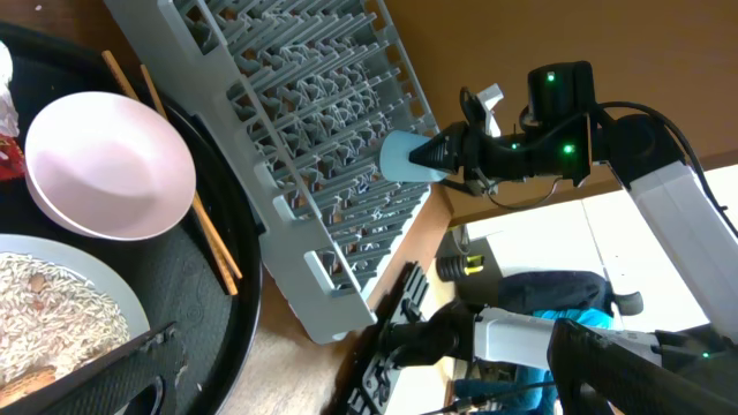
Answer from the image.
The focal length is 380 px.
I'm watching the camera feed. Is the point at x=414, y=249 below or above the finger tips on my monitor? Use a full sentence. In the photo, the point at x=414, y=249 is above the finger tips.
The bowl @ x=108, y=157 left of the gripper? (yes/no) Yes
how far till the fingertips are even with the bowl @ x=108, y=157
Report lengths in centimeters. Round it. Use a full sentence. The axial distance from the jaws to the bowl @ x=108, y=157 is 24 centimeters.
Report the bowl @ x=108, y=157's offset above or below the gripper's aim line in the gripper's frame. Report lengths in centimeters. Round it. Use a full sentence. The TCP, moving up or down in the end effector's frame to center on the bowl @ x=108, y=157, needs to go 3 centimeters down.
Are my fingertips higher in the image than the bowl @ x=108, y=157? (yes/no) No.
